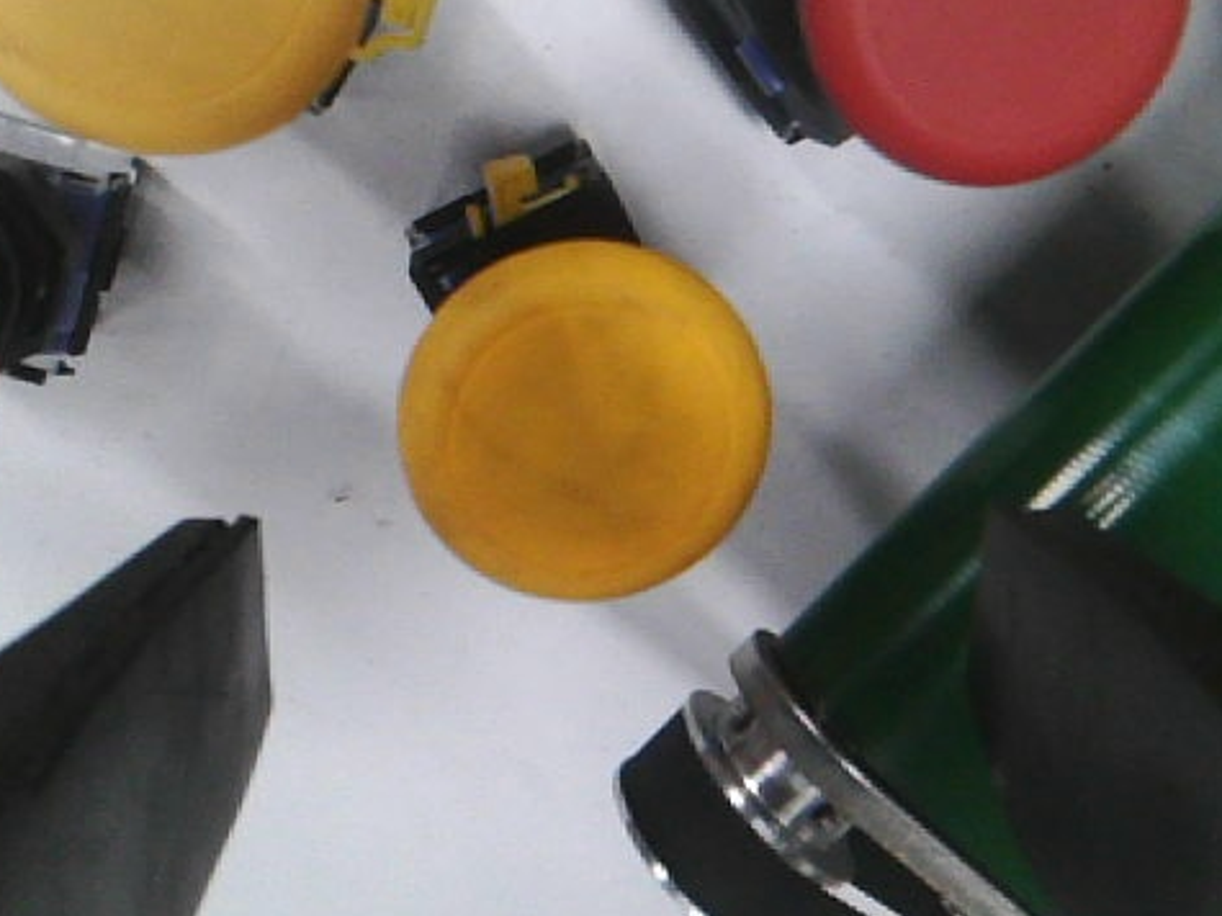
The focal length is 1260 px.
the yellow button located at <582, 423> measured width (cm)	3.8
